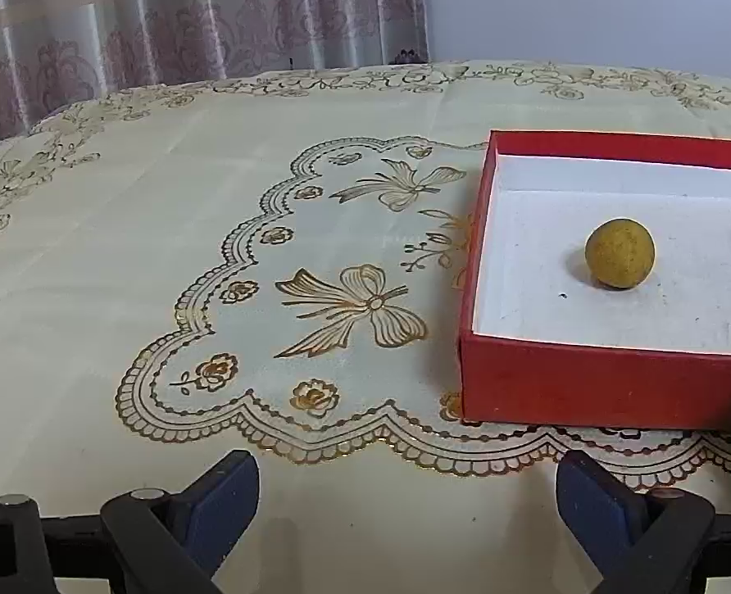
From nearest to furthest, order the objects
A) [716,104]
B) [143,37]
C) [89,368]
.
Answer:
[89,368], [716,104], [143,37]

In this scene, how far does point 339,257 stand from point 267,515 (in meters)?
0.145

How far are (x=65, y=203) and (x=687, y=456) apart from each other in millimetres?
410

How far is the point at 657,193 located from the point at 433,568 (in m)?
0.249

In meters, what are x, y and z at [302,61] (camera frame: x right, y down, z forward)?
(-0.127, -0.460, 1.139)

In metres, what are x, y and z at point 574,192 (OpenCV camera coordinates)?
(0.113, -0.058, 0.318)

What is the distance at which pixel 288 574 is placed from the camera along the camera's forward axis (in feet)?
0.508

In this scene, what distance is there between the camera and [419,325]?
239 mm

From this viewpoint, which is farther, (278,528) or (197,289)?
(197,289)

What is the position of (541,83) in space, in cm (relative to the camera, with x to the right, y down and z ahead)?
(14.9, -18.5, 49.3)

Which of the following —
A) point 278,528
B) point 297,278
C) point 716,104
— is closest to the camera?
point 278,528

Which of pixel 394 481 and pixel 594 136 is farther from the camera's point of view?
pixel 594 136

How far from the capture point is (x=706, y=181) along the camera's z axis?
299mm

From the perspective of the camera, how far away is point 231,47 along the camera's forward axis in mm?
933

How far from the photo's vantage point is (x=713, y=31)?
95.0 cm

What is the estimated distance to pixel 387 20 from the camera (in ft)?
4.126

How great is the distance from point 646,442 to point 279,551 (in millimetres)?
118

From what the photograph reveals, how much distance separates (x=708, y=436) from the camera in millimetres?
173

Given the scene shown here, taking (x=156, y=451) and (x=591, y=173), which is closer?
(x=156, y=451)

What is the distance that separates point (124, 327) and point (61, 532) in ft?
0.620

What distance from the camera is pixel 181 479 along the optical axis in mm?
187

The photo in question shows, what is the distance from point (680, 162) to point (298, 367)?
0.768ft

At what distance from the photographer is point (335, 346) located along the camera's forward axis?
0.770ft
